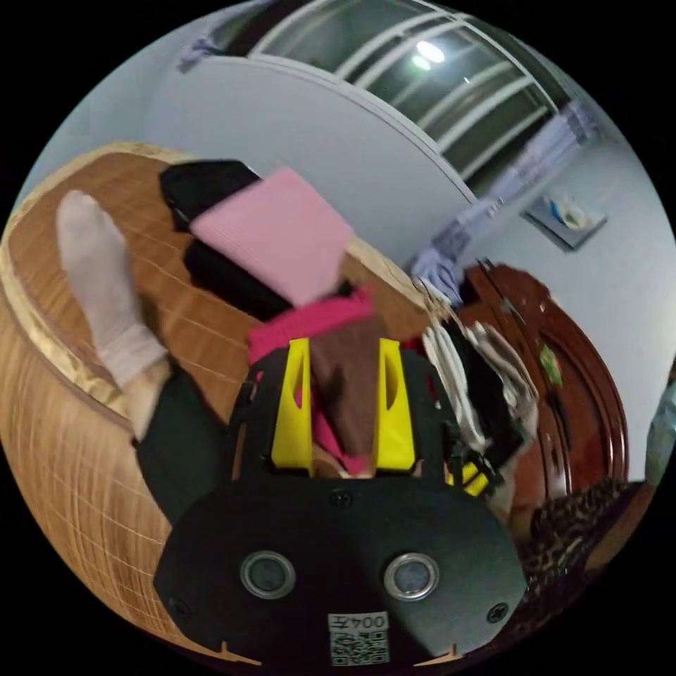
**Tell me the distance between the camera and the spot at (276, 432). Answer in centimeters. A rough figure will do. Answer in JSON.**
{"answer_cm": 7}

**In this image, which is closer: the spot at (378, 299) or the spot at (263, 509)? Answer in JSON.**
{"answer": "spot at (263, 509)"}

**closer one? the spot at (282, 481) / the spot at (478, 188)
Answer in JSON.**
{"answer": "spot at (282, 481)"}

